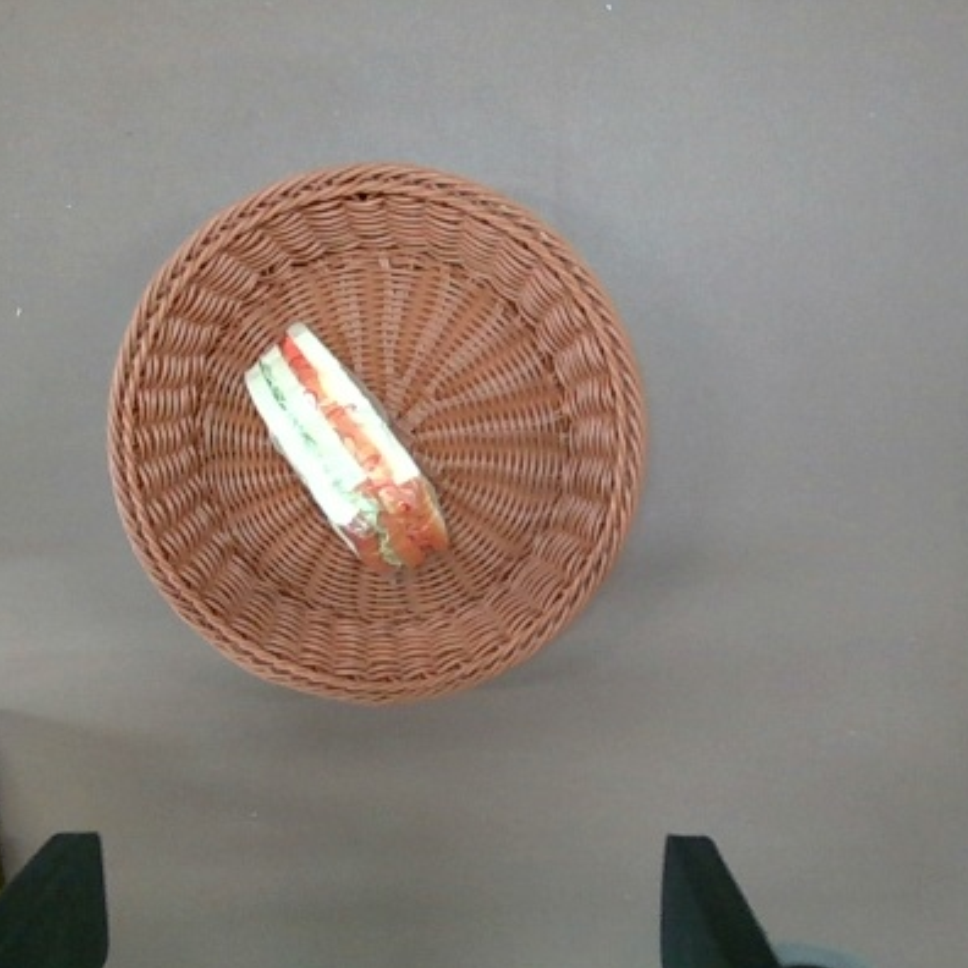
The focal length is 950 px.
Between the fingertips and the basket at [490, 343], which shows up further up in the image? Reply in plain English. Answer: In the image, the basket at [490, 343] appears further up.
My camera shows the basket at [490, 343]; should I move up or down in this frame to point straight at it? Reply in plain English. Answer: Seen from the hand camera, aiming at the basket calls for a shift up.
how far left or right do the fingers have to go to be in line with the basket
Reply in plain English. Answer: The left-right offset of the basket with respect to the end effector is 3.1 cm right.
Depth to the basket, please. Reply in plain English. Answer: In this image, the depth of the basket is roughly 54.7 cm.
